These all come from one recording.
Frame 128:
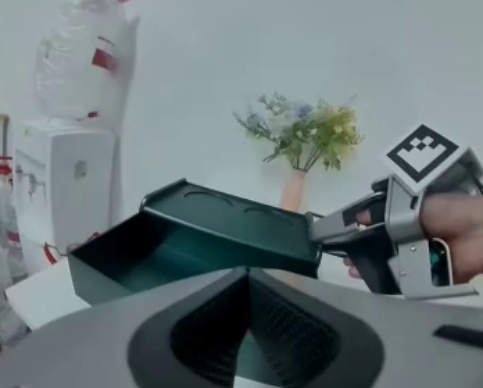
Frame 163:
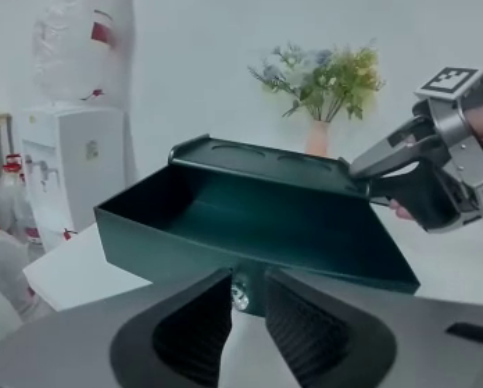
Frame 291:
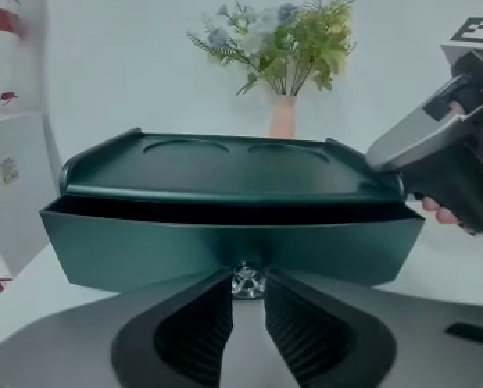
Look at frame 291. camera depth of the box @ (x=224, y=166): 16 cm
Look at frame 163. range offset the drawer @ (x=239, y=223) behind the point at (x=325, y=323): 19 cm
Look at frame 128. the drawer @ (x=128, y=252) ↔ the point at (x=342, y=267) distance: 36 cm
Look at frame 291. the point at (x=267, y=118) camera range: 50 cm
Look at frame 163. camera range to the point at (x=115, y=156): 71 cm
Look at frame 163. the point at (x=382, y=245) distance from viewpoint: 17 cm
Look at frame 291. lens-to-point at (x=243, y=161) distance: 18 cm
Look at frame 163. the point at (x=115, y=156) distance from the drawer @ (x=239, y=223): 68 cm
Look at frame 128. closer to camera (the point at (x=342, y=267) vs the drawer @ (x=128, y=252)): the drawer @ (x=128, y=252)
